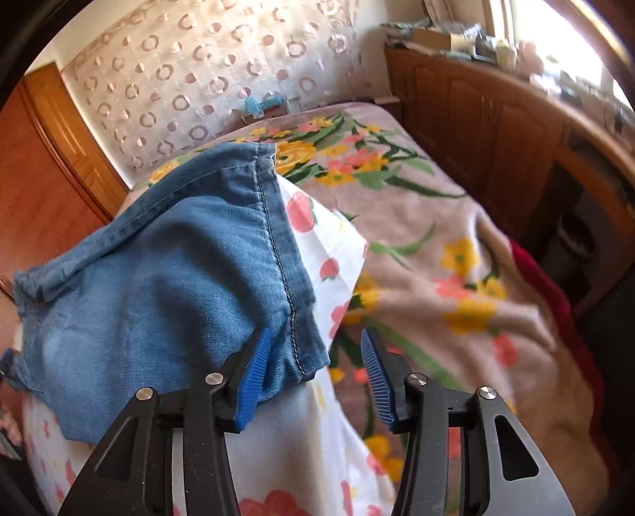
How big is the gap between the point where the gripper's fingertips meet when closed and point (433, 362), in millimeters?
266

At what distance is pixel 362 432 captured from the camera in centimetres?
28.7

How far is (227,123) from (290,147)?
112.5 centimetres

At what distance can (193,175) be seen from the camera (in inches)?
7.41

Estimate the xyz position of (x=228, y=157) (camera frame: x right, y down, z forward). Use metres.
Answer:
(-0.075, -0.100, 0.189)

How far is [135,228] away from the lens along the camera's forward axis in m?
0.20

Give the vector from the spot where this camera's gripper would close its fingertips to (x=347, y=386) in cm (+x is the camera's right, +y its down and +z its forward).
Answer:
(4.6, 12.8, 20.8)

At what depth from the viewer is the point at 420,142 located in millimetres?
1428

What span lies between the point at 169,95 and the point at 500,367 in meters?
2.19

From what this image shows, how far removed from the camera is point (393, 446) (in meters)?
0.26

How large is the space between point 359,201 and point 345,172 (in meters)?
0.15

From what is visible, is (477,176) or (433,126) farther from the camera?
(433,126)

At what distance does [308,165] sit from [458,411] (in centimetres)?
75.9

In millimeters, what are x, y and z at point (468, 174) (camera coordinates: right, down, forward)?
(793, -512, 1041)

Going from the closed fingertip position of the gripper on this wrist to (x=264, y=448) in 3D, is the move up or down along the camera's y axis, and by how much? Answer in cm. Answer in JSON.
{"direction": "down", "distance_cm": 5.3}

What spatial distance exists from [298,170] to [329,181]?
13.7 centimetres

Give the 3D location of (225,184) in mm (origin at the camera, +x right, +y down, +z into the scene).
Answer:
(-73, -71, 183)

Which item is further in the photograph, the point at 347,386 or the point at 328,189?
the point at 328,189

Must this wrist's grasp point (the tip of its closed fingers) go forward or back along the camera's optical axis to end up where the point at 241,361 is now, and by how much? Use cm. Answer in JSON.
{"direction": "back", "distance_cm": 4.3}

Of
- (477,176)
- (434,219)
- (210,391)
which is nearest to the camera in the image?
(210,391)

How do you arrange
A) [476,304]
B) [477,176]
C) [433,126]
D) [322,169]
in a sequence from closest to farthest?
[476,304] → [322,169] → [477,176] → [433,126]

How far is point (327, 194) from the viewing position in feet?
1.97

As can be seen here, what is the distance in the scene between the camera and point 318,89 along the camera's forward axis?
1.42m

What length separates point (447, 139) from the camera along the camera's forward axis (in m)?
1.10

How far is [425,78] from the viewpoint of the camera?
0.98 meters

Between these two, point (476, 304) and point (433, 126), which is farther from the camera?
point (433, 126)

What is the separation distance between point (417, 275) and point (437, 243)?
90 millimetres
